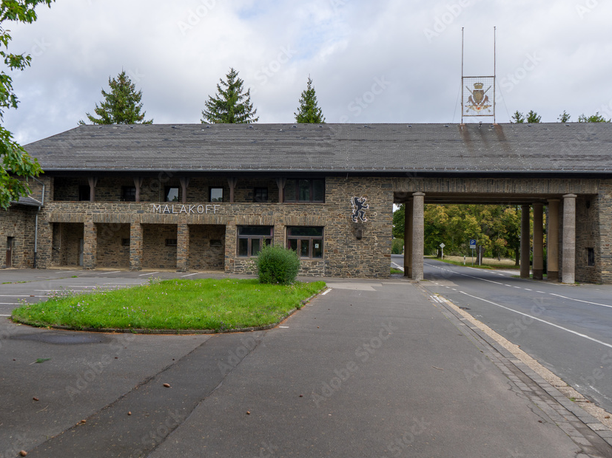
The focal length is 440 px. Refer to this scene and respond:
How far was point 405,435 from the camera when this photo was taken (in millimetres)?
3915

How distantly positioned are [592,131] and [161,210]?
29.2m

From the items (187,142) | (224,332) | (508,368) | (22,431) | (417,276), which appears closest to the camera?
(22,431)

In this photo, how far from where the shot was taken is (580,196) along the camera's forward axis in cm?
2666

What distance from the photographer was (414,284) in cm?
2351

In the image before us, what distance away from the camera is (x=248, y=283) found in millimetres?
16553

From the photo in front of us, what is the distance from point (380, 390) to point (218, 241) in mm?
24857

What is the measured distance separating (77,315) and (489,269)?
45224 mm

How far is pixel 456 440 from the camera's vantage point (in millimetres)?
3859

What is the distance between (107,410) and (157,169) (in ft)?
77.5

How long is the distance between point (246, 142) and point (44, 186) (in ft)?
43.2

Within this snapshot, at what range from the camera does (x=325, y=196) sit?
2636 cm

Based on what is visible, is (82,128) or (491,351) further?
(82,128)

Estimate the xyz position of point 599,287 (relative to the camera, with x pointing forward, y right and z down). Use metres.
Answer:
(24.07, 15.76, 3.16)

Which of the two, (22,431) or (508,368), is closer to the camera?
(22,431)

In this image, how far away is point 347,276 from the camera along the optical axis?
85.6ft

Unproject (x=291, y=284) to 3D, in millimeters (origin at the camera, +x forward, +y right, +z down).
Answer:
(16560, -565, 2099)

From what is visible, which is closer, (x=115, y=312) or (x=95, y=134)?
(x=115, y=312)

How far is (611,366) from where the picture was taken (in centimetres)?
663

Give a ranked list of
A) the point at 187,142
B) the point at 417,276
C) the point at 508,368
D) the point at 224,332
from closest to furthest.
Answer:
1. the point at 508,368
2. the point at 224,332
3. the point at 417,276
4. the point at 187,142

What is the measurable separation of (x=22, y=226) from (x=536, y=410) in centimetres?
2998

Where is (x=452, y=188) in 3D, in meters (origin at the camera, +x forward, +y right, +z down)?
(26.04, 8.59, -2.38)

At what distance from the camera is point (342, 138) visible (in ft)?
101
